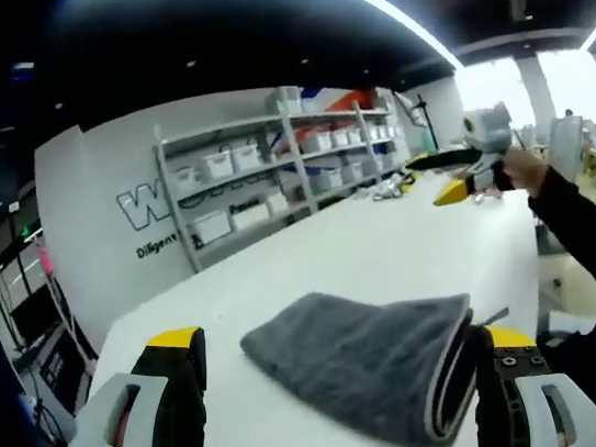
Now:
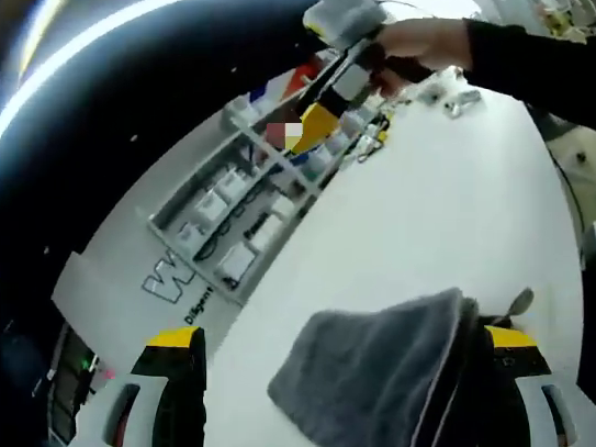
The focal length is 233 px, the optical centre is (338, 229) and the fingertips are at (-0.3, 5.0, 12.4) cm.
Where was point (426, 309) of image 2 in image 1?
[437, 304]
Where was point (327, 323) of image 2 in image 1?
[329, 301]
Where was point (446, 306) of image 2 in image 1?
[457, 303]
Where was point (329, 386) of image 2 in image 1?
[326, 346]
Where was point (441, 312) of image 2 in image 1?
[453, 307]
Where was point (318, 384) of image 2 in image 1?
[312, 344]
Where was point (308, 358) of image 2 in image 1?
[303, 322]
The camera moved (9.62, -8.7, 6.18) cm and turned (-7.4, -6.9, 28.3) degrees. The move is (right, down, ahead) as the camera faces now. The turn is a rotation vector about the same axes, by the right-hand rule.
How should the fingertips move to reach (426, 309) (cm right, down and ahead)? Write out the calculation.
Match in image 1: (437, 304)
Lens distortion: noticeable, but triangulation still works here
Corrected for the turn = (437, 304) rotated by (7.4, 6.9, -28.3) degrees = (487, 212)
Disparity in y = 212 - 309 = -97 px
Pixels from centre = 212 - 229 = -17 px
Depth = (focal length * move down - pixels from centre * move ahead) / disparity = (233 * (-8.7) - (-17) * 6.18) / (-97) = (-2027.1 - (-105.06)) / (-97) = -1922.04 / (-97) = 19.8 cm
Right of the camera ~ 8.2 cm
Down from the camera ~ 7.5 cm
From the fingertips = (right, down, depth) - fingertips = (8.2, 7.5, 19.8) - (-0.3, 5.0, 12.4) = (8.5, 2.5, 7.4) cm
Between the fingers? no
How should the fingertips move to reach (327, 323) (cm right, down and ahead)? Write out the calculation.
Match in image 1: (329, 301)
Lens distortion: small
Corrected for the turn = (329, 301) rotated by (7.4, 6.9, -28.3) degrees = (383, 260)
Disparity in y = 260 - 323 = -63 px
Pixels from centre = 260 - 229 = 31 px
Depth = (focal length * move down - pixels from centre * move ahead) / disparity = (233 * (-8.7) - 31 * 6.18) / (-63) = (-2027.1 - 191.58) / (-63) = -2218.68 / (-63) = 35.2 cm
Right of the camera ~ -1.8 cm
Down from the camera ~ 15.1 cm
From the fingertips = (right, down, depth) - fingertips = (-1.8, 15.1, 35.2) - (-0.3, 5.0, 12.4) = (-1.5, 10.1, 22.8) cm
Between the fingers? no
